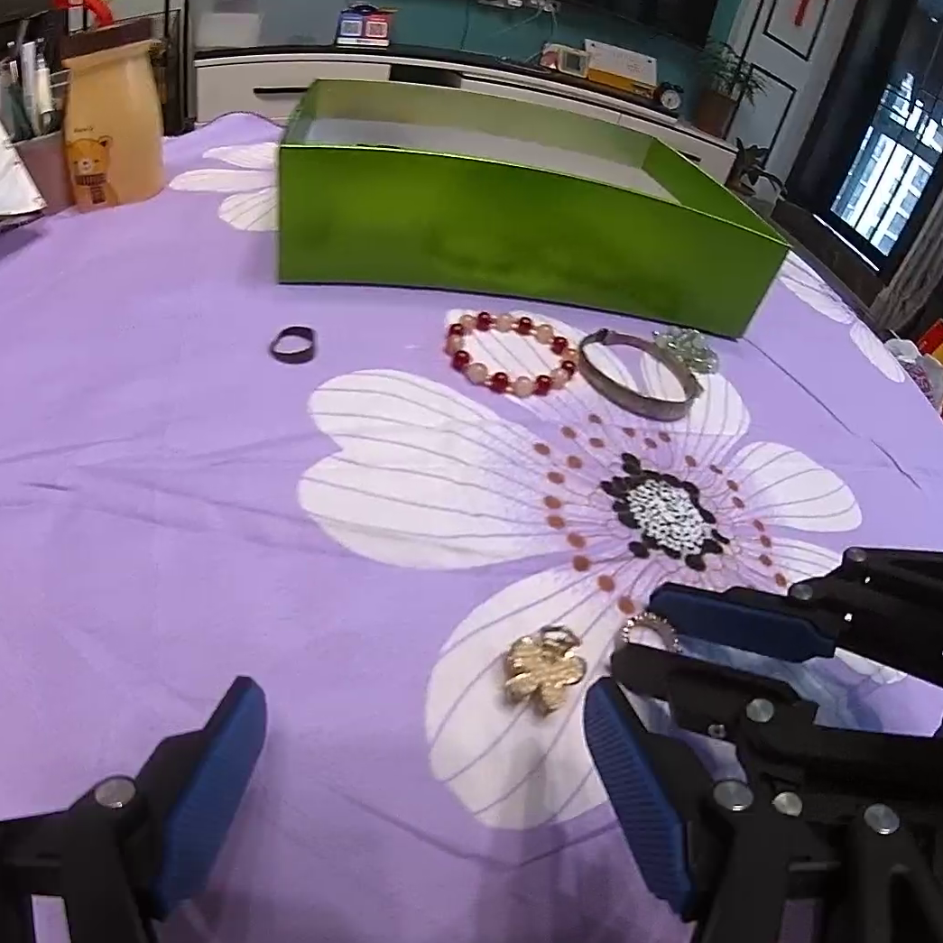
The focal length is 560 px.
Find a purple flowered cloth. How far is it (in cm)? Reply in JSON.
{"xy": [61, 525], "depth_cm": 15.6}
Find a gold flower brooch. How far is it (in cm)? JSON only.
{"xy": [545, 668], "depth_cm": 14.4}
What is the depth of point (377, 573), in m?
0.165
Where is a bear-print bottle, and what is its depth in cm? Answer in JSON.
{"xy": [106, 128], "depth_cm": 24.2}
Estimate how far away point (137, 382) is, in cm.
19.7
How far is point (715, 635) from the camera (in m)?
0.155
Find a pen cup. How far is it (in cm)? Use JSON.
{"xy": [44, 161], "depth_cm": 25.1}
